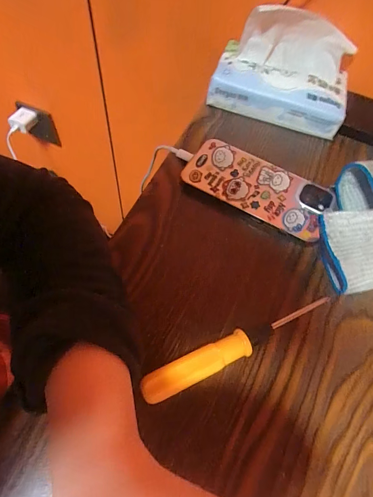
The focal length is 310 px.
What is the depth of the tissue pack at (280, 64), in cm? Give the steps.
Edges: (213, 72), (346, 111)
True span across the line of sight ≈ 14.4 cm
Span in pixels = √((346 - 213)² + (111 - 72)²) = 139 px
Distance = focal length × true span / span in pixels = 310 × 14.4 / 139 = 32.1 cm
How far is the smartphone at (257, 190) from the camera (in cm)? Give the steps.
Edges: (181, 171), (319, 236)
True span across the line of sight ≈ 14.9 cm
Span in pixels = √((319 - 181)² + (236 - 171)²) = 153 px
Distance = focal length × true span / span in pixels = 310 × 14.9 / 153 = 30.2 cm
